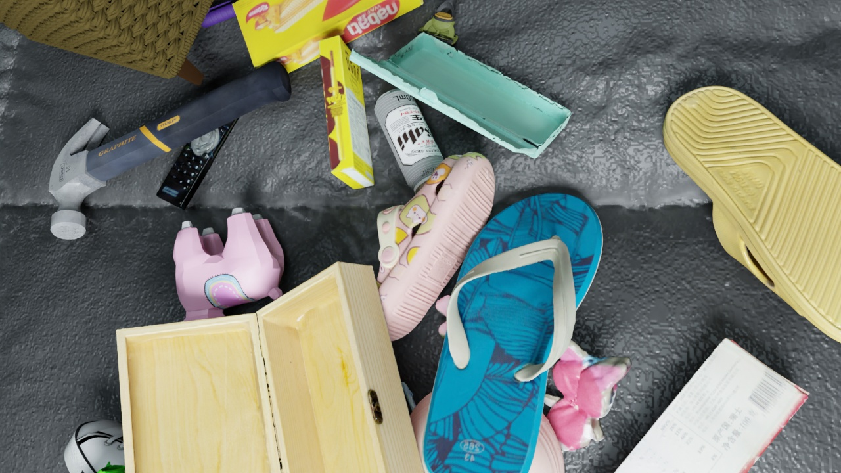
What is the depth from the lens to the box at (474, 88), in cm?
58.0
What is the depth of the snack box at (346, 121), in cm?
63.1
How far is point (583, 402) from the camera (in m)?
0.502
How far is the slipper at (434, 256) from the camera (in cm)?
57.4
